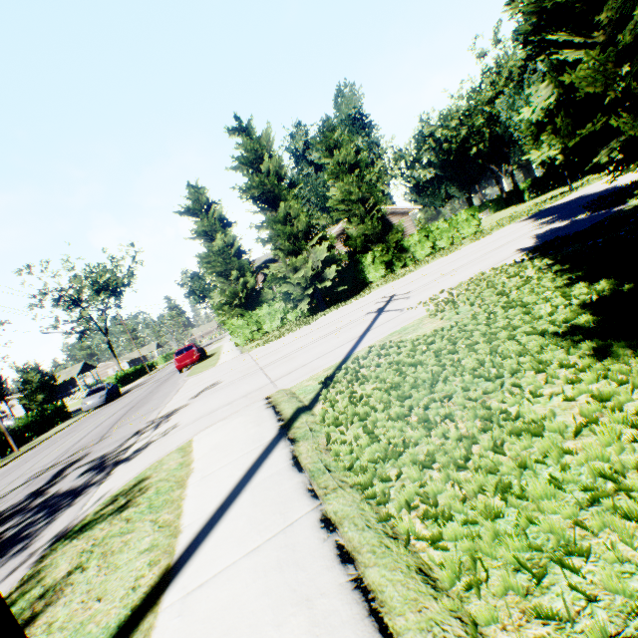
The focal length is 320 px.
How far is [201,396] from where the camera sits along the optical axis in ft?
29.9

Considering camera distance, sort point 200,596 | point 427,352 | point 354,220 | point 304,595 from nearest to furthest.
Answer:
point 304,595
point 200,596
point 427,352
point 354,220

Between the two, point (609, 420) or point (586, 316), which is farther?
point (586, 316)

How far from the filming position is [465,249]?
17688mm

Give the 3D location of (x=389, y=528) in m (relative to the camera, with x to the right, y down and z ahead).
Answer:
(0.42, 1.25, 1.90)

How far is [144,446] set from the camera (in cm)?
659

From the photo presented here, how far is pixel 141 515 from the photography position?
11.2ft

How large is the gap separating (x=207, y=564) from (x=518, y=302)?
16.5ft

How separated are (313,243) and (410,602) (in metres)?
18.9

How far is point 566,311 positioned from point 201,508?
15.0 ft

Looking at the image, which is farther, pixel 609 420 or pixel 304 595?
pixel 609 420

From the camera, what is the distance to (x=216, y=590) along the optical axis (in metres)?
1.97

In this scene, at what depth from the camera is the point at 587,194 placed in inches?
666

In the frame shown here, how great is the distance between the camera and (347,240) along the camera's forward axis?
992 inches

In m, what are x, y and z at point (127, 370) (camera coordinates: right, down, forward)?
(-28.24, 7.55, 46.94)

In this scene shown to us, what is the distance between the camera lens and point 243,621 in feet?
5.54

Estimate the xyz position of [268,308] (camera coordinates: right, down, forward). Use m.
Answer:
(-3.42, -0.71, 21.67)

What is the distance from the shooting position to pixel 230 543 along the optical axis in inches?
92.1

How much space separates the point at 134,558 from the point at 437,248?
26.6 meters

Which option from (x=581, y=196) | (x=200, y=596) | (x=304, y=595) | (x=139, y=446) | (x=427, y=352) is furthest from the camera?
(x=581, y=196)

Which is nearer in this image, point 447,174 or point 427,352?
point 427,352

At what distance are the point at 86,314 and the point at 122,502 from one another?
53.3 m

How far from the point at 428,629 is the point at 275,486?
175 centimetres
